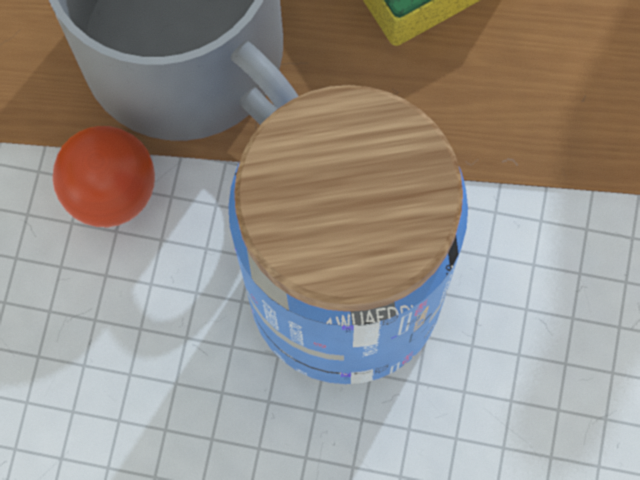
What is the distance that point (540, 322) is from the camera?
612 millimetres

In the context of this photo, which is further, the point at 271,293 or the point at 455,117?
the point at 455,117

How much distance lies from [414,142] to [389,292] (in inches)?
2.03

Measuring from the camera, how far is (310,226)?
470 millimetres

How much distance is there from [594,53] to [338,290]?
0.234 metres

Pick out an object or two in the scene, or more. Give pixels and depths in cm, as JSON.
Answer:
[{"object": "mug", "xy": [185, 81], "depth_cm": 56.7}, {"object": "jar", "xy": [347, 231], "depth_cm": 46.9}]

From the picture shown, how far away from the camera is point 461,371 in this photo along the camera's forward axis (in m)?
0.607

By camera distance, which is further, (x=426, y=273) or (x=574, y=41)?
(x=574, y=41)

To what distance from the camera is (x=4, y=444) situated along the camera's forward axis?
1.973 feet

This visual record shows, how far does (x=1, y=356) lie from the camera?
24.05 inches

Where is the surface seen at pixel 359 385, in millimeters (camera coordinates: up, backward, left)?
(-61, -606, -17)

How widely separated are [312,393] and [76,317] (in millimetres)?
106

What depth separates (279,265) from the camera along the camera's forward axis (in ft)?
1.530

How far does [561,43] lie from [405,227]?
209 millimetres

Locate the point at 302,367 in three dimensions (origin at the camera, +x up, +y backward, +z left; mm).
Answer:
(-52, -586, 7)

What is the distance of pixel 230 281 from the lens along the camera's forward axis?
618mm

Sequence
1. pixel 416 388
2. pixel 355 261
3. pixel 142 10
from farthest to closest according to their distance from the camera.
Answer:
pixel 142 10, pixel 416 388, pixel 355 261

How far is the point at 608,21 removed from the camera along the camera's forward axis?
2.117 feet
